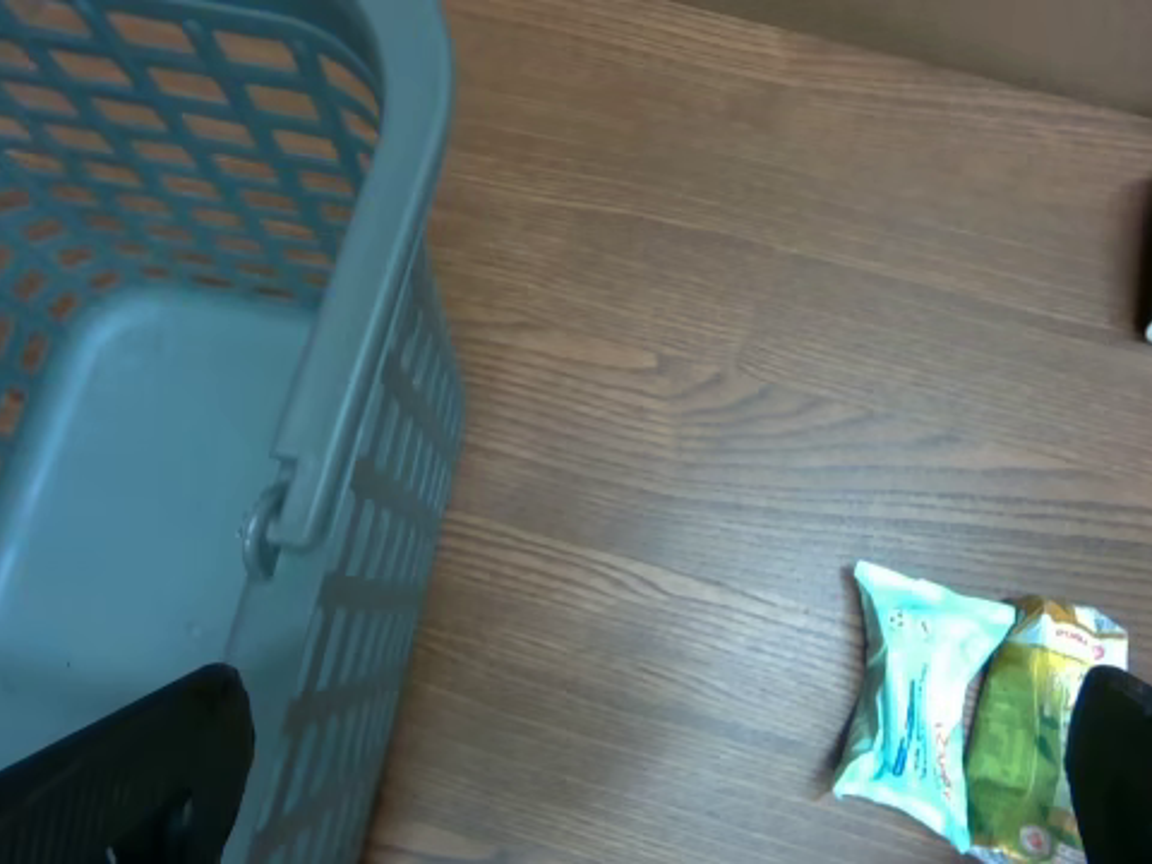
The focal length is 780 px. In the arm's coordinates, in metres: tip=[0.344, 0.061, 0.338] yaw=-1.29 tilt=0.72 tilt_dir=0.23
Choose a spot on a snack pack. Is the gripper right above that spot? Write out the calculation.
Snack pack: pixel (939, 627)
Spot straight below the gripper: (618, 661)
Error right in the picture: about 0.171 m
Error up in the picture: about 0.018 m
Picture right, in the arm's axes = (cos(yaw), sin(yaw)) = (cos(-1.29), sin(-1.29)) = (0.277, -0.961)
Picture up, in the arm's axes = (-sin(yaw), cos(yaw)) = (0.961, 0.277)
Move = error right * picture right + error up * picture up = 0.171 * (0.277, -0.961) + 0.018 * (0.961, 0.277) = (0.065, -0.159) m
New position = tip + move = (0.344, 0.061) + (0.065, -0.159) = (0.409, -0.098) m
Distance to move = sqrt(0.065^2 + (-0.159)^2) = 0.172 m
Lined up (within 0.02 m)? 0.172 >= 0.02, so no
